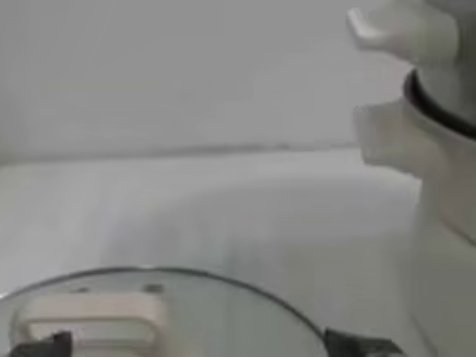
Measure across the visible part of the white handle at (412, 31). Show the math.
Actual size ≈ 4.7 cm
Endpoints: (352, 31), (457, 31)
Size in the image = 457 − 352 = 105 px
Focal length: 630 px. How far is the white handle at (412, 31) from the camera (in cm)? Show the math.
Distance = focal length × actual size ÷ size in the image = 630 × 4.7 ÷ 105 = 28.2 cm
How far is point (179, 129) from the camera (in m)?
0.702
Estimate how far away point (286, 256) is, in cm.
49.1
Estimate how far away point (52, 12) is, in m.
0.663
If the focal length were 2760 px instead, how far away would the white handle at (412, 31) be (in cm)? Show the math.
Distance = focal length × actual size ÷ size in the image = 2760 × 4.7 ÷ 105 = 123.5 cm
